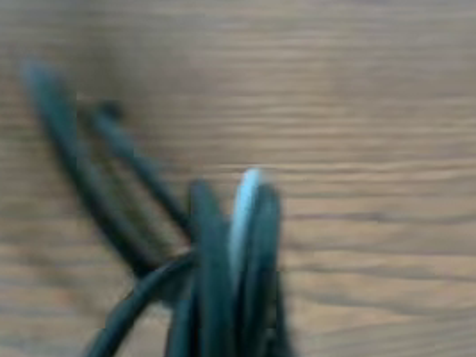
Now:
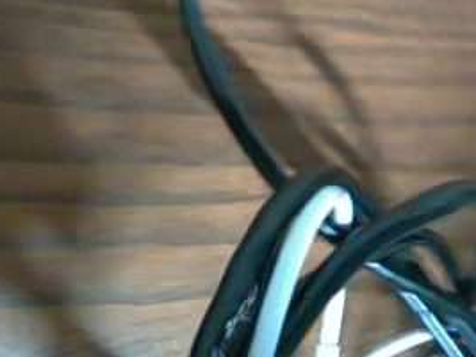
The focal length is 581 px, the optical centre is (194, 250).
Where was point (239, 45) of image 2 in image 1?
[100, 185]
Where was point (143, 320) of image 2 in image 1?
[42, 325]
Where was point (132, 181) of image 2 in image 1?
[38, 253]
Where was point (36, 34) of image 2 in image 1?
out of view
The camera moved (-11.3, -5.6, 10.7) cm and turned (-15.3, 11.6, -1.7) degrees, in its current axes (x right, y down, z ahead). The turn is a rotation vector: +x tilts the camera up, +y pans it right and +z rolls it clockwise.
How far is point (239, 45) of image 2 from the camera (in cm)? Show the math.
Match in image 1: (100, 185)
Lens distortion: small
Without the rotation = (100, 185) rotated by (15.3, -11.6, 1.7) degrees = (-34, 4)
Parallax in x = -34 − 239 = -273 px
Pixels from centre = -34 − 194 = -228 px
Depth = (focal length × move right − pixels from centre × move ahead) ÷ parallax = (581 × (-11.3) − (-228) × 10.7) ÷ (-273) = (-6565.3 − (-2439.6)) ÷ (-273) = -4125.7 ÷ (-273) = 15.1 cm
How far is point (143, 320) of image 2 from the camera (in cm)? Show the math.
Match in image 1: (42, 325)
Lens distortion: small
Without the rotation = (42, 325) rotated by (15.3, -11.6, 1.7) degrees = (-94, 161)
Parallax in x = -94 − 143 = -237 px
Pixels from centre = -94 − 194 = -288 px
Depth = (focal length × move right − pixels from centre × move ahead) ÷ parallax = (581 × (-11.3) − (-288) × 10.7) ÷ (-237) = (-6565.3 − (-3081.6)) ÷ (-237) = -3483.7 ÷ (-237) = 14.7 cm
